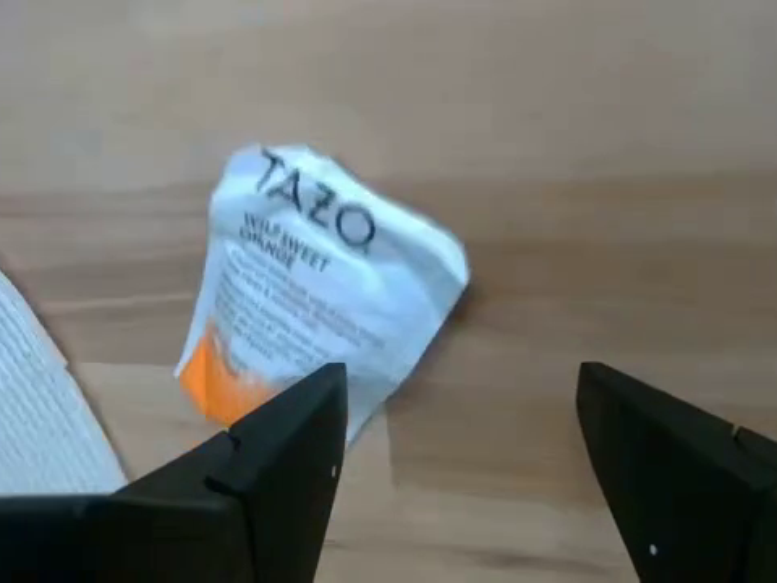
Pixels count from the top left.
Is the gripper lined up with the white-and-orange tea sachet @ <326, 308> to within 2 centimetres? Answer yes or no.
no
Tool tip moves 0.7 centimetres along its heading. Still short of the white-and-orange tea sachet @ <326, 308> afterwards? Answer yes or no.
yes
